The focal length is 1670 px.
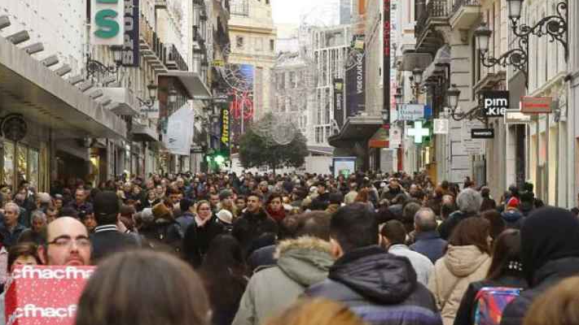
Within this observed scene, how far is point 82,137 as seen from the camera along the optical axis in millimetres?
54892

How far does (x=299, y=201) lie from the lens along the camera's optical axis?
2707 centimetres

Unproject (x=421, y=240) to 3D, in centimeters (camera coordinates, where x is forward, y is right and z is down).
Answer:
(1267, 100, 59)

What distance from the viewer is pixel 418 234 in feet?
42.0

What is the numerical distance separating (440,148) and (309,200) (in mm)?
41154

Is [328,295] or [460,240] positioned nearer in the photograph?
[328,295]

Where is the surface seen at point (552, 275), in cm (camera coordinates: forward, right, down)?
(629, 99, 43)

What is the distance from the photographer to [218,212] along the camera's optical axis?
1775cm

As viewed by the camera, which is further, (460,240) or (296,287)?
(460,240)

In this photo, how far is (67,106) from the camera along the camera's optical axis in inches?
1487

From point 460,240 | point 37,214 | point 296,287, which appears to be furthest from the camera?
point 37,214

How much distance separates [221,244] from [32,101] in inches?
1059

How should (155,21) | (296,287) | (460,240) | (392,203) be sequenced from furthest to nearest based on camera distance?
(155,21) > (392,203) > (460,240) > (296,287)

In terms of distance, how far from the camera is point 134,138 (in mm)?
70713

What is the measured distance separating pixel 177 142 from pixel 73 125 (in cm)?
1710

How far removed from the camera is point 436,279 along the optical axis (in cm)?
1008

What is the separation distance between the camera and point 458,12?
53.0 metres

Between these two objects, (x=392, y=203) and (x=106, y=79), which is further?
(x=106, y=79)

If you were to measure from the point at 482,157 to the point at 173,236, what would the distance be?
114 ft

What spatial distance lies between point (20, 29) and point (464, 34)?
2066 centimetres

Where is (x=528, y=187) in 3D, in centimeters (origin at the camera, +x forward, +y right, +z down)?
(2648, 377, 39)

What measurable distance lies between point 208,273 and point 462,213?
5.79 meters

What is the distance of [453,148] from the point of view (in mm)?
56396
